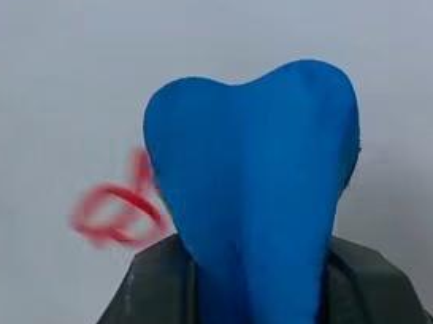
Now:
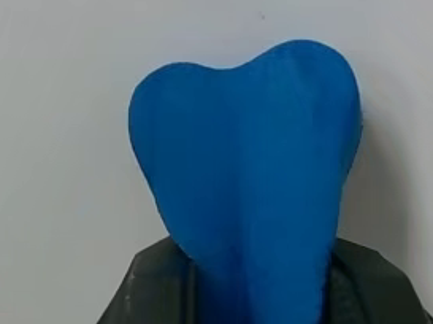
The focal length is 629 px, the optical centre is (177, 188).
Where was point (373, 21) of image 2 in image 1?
out of view
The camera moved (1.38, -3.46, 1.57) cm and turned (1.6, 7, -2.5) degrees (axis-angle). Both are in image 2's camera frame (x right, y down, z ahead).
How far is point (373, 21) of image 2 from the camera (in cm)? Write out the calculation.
In image 1: out of view, so can't triangulate
Estimated depth ≈ 9.7 cm
